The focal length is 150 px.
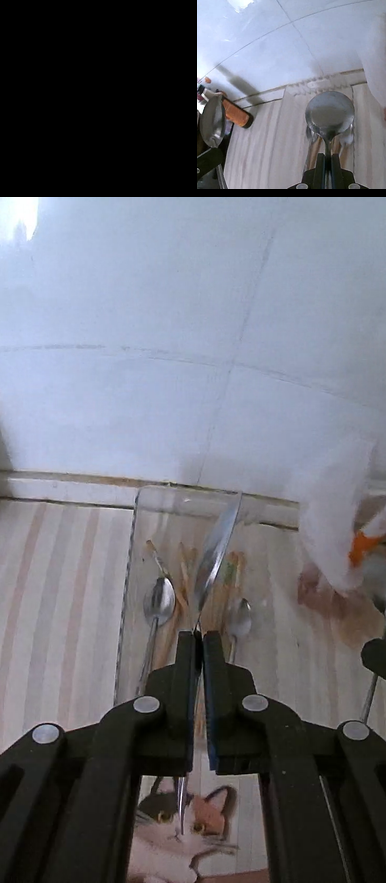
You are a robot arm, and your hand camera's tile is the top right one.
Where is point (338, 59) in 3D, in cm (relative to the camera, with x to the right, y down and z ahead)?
(11.2, -8.9, 35.2)

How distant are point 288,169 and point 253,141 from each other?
186 mm

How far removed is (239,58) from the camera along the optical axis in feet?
1.352

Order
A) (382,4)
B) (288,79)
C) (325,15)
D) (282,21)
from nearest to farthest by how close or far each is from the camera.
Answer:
1. (382,4)
2. (325,15)
3. (282,21)
4. (288,79)

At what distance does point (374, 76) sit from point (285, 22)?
0.211m

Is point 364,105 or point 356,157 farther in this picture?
point 364,105

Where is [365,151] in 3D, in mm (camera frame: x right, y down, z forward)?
(160, 123, 279)

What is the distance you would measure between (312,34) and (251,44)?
0.156 metres

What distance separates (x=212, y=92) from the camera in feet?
1.484

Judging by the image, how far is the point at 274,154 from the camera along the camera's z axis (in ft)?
1.359

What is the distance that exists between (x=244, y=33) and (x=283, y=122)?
0.938ft

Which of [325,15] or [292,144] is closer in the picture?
[325,15]

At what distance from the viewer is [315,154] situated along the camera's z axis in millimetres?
341

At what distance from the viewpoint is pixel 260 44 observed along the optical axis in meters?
0.359

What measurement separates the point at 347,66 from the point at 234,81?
0.380m

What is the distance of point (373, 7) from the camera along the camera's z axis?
0.698 feet

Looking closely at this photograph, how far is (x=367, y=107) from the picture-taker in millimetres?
334

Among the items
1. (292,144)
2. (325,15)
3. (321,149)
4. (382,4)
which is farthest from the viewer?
(292,144)

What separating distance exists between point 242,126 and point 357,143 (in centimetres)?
42.1

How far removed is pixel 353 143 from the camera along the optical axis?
30.5 cm

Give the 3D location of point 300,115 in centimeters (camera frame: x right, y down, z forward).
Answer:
(2.7, 6.1, 44.1)

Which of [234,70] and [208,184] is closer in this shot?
[234,70]

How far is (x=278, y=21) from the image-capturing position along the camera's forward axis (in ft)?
0.968
